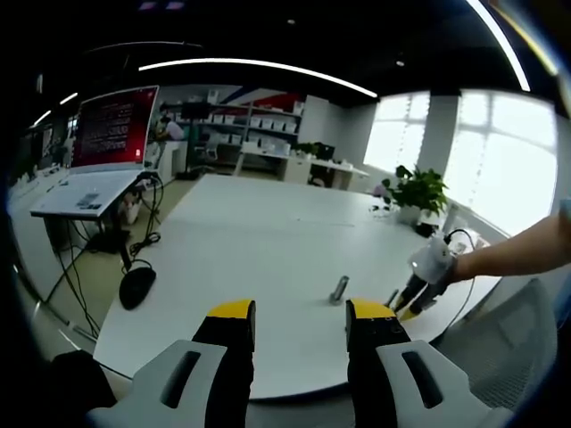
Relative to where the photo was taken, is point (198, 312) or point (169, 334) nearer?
point (169, 334)

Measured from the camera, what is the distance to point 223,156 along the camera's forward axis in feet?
15.903

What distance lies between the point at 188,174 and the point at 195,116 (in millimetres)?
1270

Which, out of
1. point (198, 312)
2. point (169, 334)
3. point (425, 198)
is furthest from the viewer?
point (425, 198)

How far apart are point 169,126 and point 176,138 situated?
1.627 feet

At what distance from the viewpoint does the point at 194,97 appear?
428.2cm

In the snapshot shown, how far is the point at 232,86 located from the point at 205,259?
19.734ft

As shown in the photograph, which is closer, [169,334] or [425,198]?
[169,334]

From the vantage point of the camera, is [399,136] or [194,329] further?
[399,136]

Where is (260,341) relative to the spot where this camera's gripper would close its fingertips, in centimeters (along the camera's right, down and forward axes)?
(-5.8, 15.4, 13.4)

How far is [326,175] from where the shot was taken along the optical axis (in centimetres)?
410.1

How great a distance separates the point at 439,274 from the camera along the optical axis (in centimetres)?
24.2

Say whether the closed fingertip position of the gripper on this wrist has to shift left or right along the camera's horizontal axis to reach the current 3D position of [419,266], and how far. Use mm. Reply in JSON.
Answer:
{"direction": "right", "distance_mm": 213}

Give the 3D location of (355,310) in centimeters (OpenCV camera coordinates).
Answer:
(3.2, 5.1, 9.1)

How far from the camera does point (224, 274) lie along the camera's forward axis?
1.275ft

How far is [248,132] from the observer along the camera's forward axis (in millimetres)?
4944

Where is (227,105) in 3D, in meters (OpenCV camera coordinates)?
(-2.029, -3.285, 4.593)

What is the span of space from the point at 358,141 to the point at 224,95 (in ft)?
13.675

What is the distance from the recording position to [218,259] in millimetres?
430

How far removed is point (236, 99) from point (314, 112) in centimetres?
240.8

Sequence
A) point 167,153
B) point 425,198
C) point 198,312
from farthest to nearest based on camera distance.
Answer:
1. point 167,153
2. point 425,198
3. point 198,312

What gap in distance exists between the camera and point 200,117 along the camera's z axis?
3199 millimetres

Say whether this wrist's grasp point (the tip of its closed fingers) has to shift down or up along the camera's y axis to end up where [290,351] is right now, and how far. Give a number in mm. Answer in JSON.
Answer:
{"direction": "down", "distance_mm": 167}

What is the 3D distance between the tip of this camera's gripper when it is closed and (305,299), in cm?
27.6

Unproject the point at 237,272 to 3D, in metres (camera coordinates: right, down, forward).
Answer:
(-0.135, 0.125, 0.405)

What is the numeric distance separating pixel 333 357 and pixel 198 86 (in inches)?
258.66

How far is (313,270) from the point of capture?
1.539ft
